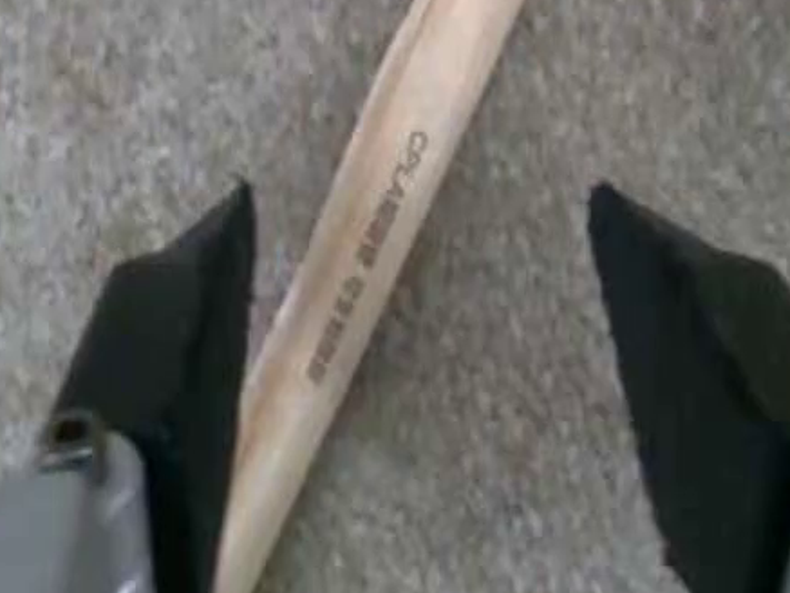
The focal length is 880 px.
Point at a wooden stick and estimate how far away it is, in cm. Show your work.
Position in the image: (425, 136)
Opposite edges: (347, 144), (441, 187)
Size in pixels = √((441 - 347)² + (187 - 144)²) = 103 px
Actual size ≈ 1.6 cm
Depth = focal length · actual size / size in pixels = 880 · 1.6 / 103 = 13.7 cm
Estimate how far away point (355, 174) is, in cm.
14.1
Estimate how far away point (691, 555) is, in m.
0.10
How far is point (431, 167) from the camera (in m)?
0.14
